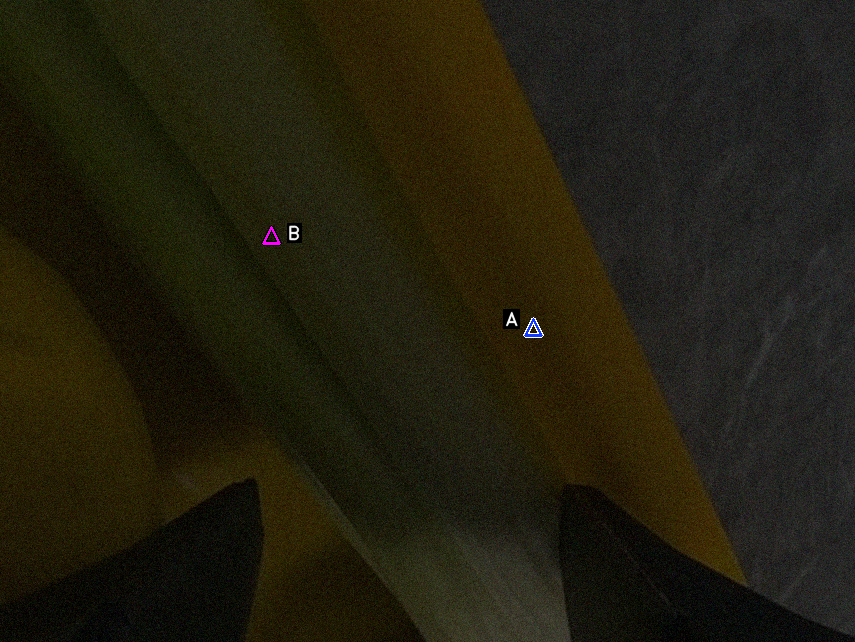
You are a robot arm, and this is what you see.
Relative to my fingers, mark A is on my right.
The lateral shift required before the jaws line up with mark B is 17 millimetres left.
